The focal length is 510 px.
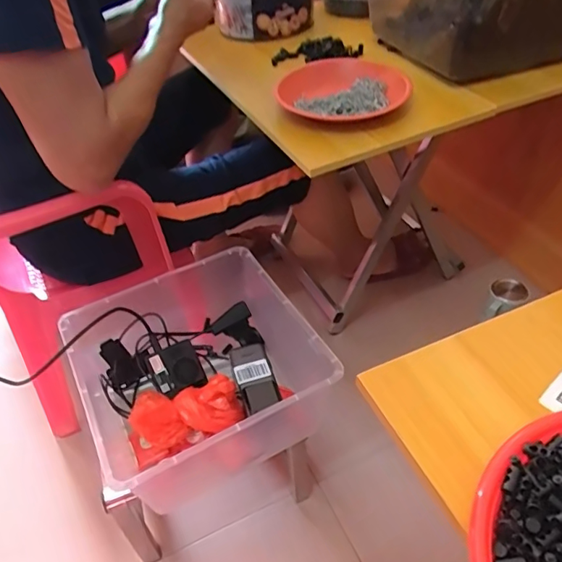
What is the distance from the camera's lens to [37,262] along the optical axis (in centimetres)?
80.0

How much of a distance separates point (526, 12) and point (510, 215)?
64.3 centimetres

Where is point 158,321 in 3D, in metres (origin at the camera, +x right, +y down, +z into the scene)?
(-0.191, 0.063, 0.793)

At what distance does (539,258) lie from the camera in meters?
1.242

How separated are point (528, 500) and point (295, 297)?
3.293ft

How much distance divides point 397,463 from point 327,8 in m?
0.962

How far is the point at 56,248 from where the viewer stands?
2.528 feet

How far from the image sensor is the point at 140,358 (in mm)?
775

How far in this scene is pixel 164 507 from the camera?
2.109 feet

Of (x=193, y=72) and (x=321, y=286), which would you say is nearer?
(x=193, y=72)

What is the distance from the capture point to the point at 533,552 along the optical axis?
318mm

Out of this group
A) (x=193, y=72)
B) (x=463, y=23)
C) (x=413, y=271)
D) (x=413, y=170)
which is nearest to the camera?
(x=463, y=23)

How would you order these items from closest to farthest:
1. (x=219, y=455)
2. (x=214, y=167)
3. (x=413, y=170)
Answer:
1. (x=219, y=455)
2. (x=214, y=167)
3. (x=413, y=170)

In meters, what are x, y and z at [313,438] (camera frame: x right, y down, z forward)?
(0.056, 0.274, 0.886)

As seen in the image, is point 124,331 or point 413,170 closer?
point 124,331

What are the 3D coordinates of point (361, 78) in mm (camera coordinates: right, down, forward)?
(123, -311, 782)

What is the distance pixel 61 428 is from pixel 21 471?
0.492 feet

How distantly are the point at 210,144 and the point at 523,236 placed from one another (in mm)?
800

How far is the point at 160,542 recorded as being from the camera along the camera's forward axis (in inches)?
33.02

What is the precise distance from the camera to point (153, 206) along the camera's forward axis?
30.23 inches

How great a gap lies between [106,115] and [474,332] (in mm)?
549

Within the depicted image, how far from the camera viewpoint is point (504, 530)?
1.075 ft
